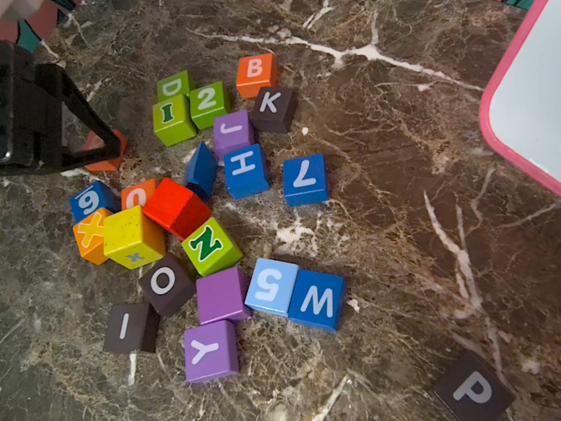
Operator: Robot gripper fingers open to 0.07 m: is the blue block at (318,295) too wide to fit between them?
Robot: no
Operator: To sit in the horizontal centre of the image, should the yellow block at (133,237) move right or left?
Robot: right
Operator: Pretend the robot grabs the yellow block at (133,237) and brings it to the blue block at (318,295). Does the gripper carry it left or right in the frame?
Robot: right
